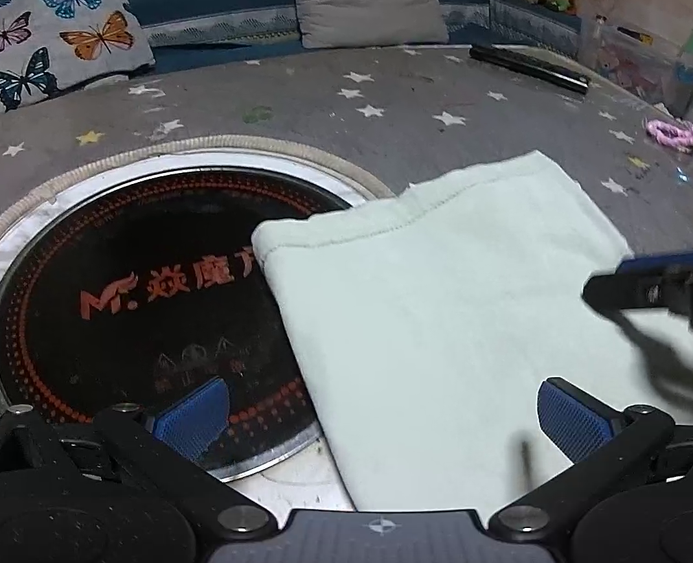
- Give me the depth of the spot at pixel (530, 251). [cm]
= 24.5
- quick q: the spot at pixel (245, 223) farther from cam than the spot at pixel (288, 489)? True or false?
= True.
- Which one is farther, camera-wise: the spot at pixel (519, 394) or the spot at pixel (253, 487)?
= spot at pixel (519, 394)
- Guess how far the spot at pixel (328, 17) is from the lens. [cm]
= 157.1
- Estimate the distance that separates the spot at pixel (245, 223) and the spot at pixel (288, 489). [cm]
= 17.1
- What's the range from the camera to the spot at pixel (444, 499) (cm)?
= 16.4
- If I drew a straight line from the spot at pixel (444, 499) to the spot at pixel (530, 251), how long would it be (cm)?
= 14.2
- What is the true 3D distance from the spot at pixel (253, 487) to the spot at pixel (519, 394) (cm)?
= 11.7
